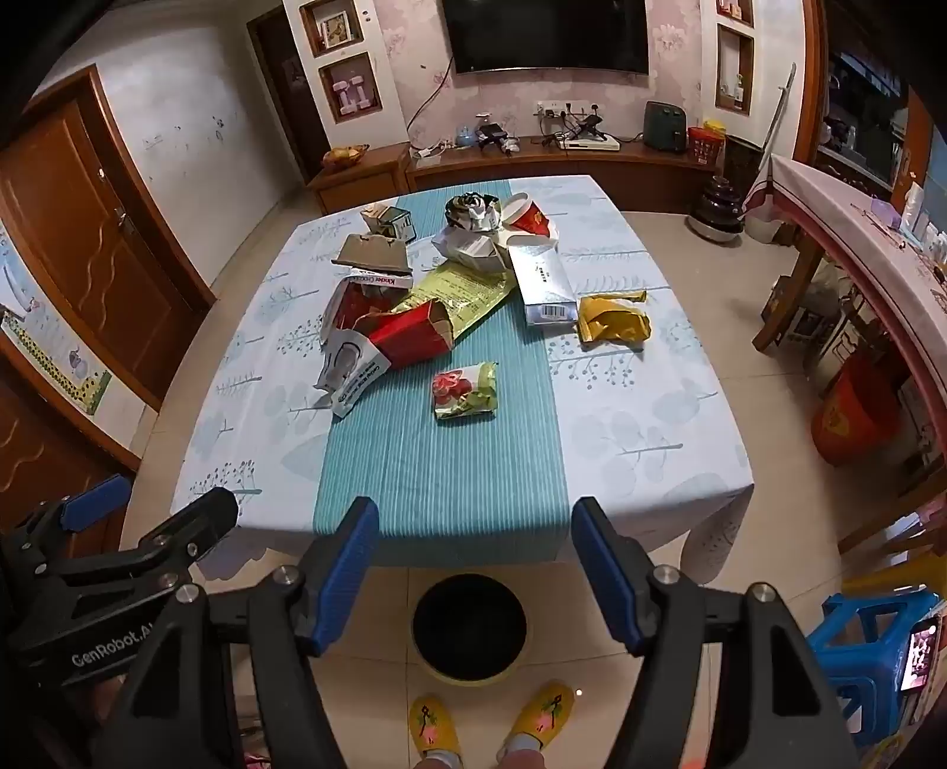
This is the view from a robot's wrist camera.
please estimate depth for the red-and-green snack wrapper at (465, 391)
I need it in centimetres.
Depth: 32.5 centimetres.

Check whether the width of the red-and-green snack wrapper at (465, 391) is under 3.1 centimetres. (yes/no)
no

